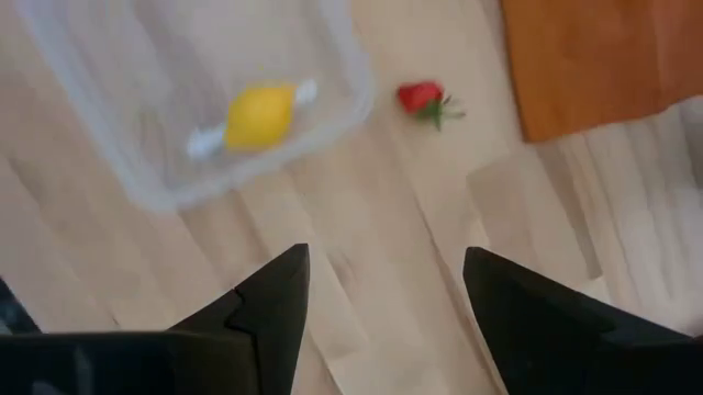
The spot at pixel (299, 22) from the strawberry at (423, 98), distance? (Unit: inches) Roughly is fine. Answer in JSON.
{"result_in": 4}
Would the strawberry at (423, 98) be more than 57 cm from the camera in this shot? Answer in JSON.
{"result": false}
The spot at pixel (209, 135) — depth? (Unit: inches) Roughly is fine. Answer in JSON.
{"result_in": 11}
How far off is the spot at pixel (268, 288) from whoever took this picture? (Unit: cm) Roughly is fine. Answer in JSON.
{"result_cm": 8}
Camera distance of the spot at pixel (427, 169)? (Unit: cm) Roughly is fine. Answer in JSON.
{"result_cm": 31}
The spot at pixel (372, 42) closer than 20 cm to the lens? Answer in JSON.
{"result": false}
